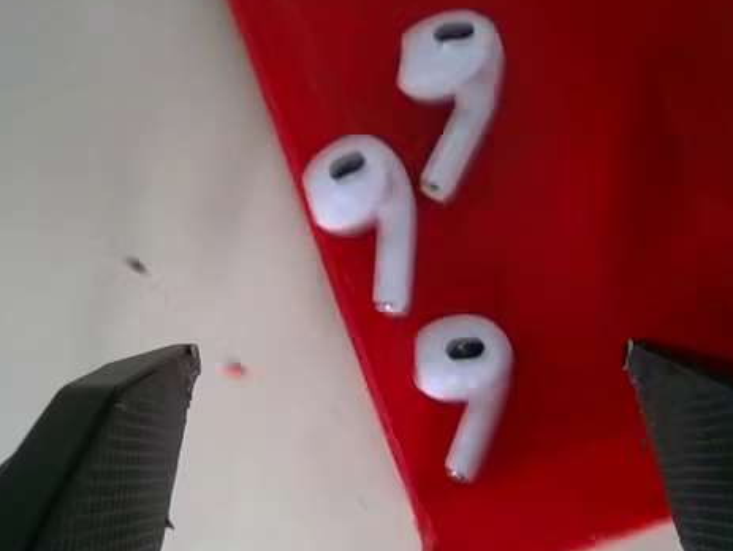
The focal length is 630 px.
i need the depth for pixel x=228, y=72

Approx. 0.147 meters.

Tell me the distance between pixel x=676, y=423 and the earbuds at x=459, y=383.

Approx. 0.044 meters.

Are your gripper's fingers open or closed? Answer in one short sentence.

The gripper's fingers are open.

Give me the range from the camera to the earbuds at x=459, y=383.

Approx. 0.121 meters.

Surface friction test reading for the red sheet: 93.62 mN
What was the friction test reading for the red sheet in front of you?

93.62 mN

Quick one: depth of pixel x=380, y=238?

Approx. 0.129 meters.

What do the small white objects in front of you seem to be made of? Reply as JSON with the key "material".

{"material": "plastic"}

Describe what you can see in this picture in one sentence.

Three white wireless earbuds lie on a red surface beside a pale, slightly marked surface, with dark gripper fingers visible at the left and right edges.

